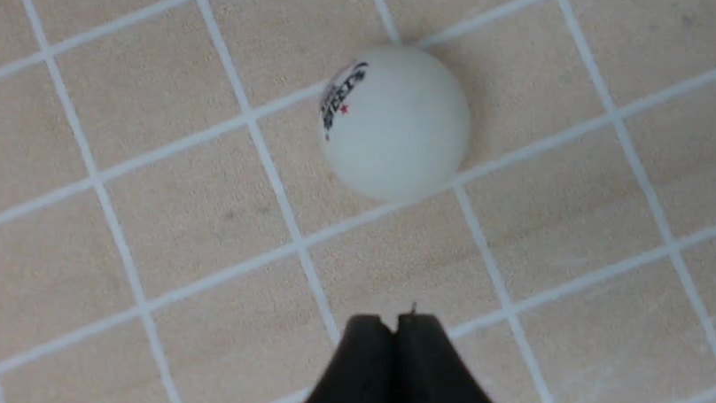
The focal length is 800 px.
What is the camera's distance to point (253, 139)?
22.9 cm

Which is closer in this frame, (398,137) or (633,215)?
(398,137)

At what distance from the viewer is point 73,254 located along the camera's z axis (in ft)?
0.761

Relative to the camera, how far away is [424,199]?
22.4cm

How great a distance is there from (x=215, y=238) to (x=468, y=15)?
0.096m

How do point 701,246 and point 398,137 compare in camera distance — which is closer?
point 398,137

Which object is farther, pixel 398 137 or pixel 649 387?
pixel 649 387

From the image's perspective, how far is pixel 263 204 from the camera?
0.228 metres

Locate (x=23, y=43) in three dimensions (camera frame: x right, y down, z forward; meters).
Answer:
(-0.097, -0.046, 0.235)

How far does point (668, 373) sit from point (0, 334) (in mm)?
187

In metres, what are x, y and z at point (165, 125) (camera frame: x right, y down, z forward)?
(-0.055, -0.022, 0.231)

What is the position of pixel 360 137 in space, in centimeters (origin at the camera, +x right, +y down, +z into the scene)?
(0.1, -1.5, 19.0)

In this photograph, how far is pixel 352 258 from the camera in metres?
0.225

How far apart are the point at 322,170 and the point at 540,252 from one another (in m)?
0.065

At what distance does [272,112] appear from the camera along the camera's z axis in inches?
9.00

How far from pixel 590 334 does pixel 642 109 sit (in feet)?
0.210

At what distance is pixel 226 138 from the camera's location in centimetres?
22.9

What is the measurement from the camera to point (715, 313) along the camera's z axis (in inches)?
8.55

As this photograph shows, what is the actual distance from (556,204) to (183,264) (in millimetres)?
106

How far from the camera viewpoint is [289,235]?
0.227 metres
